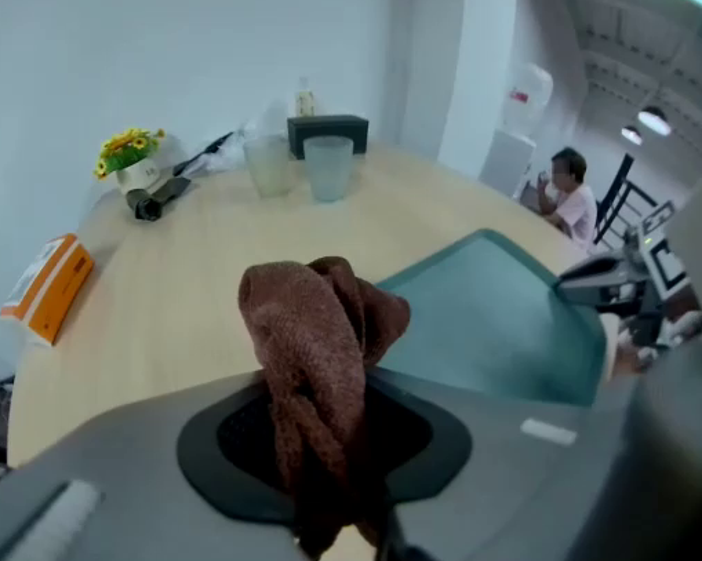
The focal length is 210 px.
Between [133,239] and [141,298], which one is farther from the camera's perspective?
[133,239]

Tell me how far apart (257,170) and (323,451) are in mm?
370

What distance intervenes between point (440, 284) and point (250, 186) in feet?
1.274

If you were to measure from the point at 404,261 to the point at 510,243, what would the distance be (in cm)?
18.2

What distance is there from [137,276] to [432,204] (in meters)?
0.484

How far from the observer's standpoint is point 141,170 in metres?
0.335

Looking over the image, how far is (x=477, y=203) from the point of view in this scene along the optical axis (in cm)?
38.6

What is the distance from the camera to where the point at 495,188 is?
4.169ft

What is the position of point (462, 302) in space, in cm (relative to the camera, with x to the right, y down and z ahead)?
(12.0, 2.4, 21.4)

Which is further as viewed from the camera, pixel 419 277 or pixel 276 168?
pixel 276 168

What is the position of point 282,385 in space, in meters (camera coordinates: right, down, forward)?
(-0.030, 0.047, 0.084)

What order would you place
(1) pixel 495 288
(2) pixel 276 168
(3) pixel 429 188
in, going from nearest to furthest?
1. (1) pixel 495 288
2. (2) pixel 276 168
3. (3) pixel 429 188

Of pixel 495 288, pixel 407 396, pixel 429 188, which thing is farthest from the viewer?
pixel 429 188

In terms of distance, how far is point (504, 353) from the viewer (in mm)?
177

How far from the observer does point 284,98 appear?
21.53 inches

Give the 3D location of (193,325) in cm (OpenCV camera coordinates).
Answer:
(-15.2, 4.7, 16.7)

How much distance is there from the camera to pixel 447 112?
697 mm

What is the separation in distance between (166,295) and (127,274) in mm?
100

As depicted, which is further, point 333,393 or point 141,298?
point 141,298

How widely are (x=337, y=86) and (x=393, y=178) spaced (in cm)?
57.2

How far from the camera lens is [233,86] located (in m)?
0.429

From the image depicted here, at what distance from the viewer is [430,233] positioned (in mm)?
296

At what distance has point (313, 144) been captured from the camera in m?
0.286
